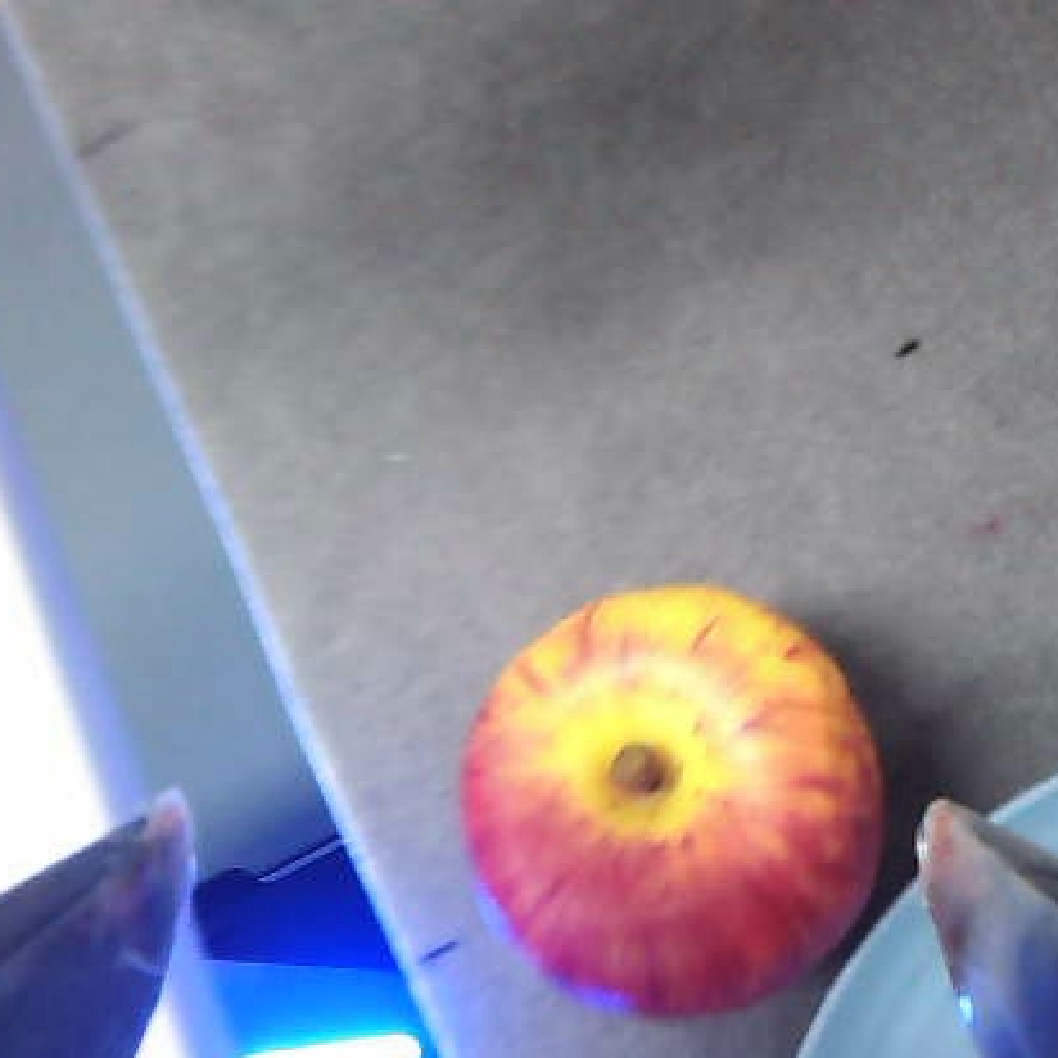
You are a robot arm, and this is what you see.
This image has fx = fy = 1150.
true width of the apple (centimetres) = 6.6
